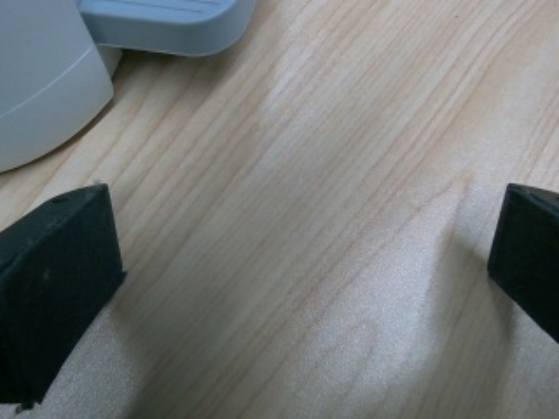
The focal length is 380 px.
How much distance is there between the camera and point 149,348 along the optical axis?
8.7 cm

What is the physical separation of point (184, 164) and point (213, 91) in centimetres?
2.6

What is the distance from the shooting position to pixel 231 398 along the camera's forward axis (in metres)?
0.084

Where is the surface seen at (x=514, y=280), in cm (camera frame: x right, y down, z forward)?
(4.9, 1.5, 7.9)

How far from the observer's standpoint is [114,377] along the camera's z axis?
0.278 feet

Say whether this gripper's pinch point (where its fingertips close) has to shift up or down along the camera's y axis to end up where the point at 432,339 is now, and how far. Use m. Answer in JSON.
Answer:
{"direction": "down", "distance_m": 0.024}

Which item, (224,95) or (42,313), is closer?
(42,313)

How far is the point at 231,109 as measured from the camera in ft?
0.369

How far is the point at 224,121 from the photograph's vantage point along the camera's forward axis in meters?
0.111

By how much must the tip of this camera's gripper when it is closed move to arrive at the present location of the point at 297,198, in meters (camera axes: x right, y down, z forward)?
(-0.005, -0.009, -0.010)

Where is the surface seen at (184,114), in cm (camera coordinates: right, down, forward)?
(-2.8, -2.8, 11.2)

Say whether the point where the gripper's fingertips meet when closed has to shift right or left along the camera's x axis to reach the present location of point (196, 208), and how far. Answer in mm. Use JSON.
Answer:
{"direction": "left", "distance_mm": 32}

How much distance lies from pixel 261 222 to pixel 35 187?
6.2cm

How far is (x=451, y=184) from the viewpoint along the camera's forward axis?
105mm

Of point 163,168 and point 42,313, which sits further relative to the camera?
point 163,168

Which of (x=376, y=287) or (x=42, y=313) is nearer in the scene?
(x=42, y=313)

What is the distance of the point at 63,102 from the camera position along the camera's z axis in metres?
0.092

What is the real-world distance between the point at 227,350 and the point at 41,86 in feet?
0.244

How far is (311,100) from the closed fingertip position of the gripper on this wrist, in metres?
0.040

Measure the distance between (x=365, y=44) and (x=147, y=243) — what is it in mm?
92

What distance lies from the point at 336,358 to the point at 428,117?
0.243 feet

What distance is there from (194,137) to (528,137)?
0.320 feet

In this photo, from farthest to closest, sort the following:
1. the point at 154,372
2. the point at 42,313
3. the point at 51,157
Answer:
1. the point at 51,157
2. the point at 154,372
3. the point at 42,313

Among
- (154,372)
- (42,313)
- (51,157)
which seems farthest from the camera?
(51,157)

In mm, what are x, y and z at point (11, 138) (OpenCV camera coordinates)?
(-65, -17, 91)

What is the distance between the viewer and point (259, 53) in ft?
0.397

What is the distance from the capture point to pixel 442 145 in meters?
0.109
